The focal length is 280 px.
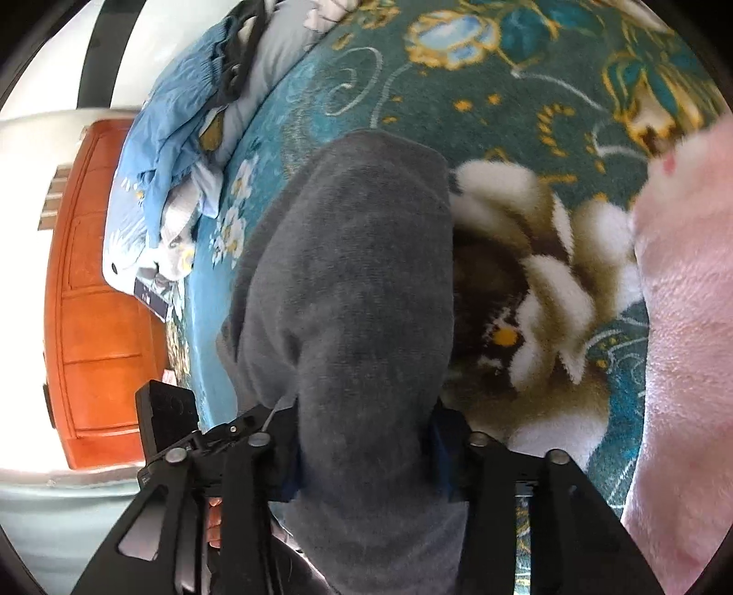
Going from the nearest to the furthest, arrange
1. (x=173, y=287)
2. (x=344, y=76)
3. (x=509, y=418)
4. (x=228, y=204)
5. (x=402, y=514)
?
(x=402, y=514) → (x=509, y=418) → (x=344, y=76) → (x=228, y=204) → (x=173, y=287)

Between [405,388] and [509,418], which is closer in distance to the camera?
[405,388]

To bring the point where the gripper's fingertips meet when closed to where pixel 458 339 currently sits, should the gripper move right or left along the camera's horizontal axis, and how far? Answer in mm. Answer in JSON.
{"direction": "right", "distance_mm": 46}

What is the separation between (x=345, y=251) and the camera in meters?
0.10

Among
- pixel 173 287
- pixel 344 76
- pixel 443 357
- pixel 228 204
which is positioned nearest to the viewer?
pixel 443 357

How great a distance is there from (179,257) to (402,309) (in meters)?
0.63

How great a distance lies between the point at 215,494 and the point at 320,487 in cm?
3.5

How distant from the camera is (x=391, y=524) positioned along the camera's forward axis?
77 mm

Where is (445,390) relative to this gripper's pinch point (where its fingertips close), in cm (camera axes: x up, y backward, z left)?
(-0.3, -1.7, -4.1)

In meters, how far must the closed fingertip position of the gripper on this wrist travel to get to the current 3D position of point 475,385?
0.05

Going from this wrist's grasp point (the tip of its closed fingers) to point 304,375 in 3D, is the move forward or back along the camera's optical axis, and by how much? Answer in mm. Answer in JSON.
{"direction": "back", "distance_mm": 35}

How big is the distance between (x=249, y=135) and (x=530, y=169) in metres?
0.39

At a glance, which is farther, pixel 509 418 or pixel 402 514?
pixel 509 418

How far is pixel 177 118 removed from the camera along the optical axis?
26.2 cm

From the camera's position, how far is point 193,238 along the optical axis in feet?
1.68

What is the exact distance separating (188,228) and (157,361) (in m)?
0.71

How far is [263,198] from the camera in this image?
29.2 centimetres

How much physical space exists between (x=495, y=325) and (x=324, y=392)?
0.09m

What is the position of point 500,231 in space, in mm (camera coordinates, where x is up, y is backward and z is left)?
(42, -119, -64)

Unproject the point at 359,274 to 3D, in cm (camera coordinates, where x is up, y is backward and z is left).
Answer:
(1.5, -9.5, 0.2)

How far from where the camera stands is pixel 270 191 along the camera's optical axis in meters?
0.28

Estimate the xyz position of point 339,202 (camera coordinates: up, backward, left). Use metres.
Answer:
(0.045, -0.102, 0.011)

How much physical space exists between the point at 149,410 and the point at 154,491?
227 millimetres

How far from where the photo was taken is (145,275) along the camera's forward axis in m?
0.67

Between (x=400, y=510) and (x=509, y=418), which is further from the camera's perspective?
(x=509, y=418)

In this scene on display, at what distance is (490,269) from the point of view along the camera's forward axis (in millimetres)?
125

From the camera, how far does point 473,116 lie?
11.8 centimetres
